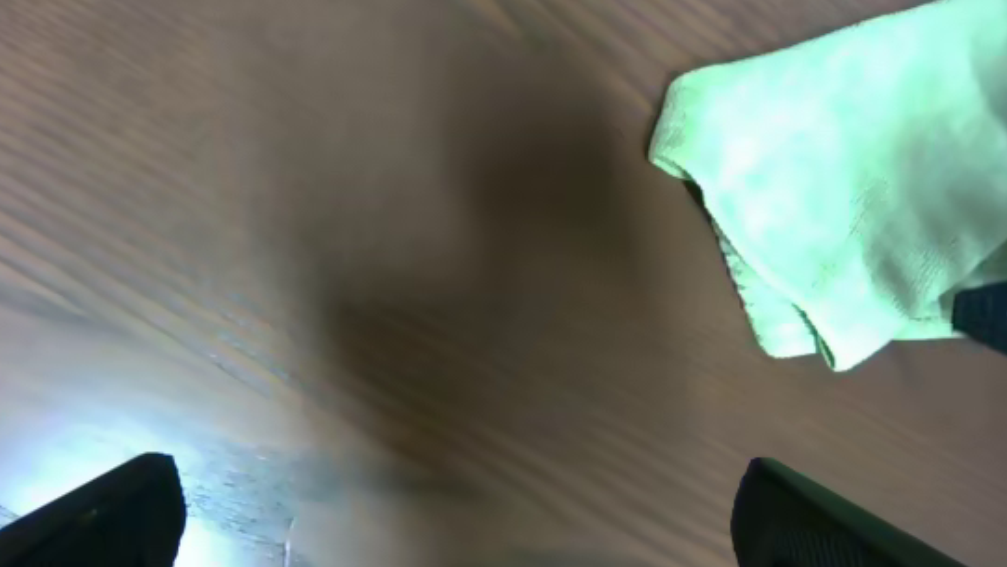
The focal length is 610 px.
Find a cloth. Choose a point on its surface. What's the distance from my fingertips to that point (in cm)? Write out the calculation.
Where the fingertips would meet: at (448, 485), depth ≈ 9.5 cm
Cloth: at (876, 158), depth ≈ 28.6 cm
Forward = object depth − fingertip depth = 28.6 − 9.5 = 19.1 cm
Right of the fingertips ≈ 20.3 cm
Down from the fingertips ≈ -8.8 cm
Total distance = √(forward² + right² + down²) = √(19.1² + 20.3² + (-8.8)²) = 29.2 cm
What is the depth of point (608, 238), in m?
0.262
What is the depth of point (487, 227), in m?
0.249
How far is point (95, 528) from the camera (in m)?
0.074
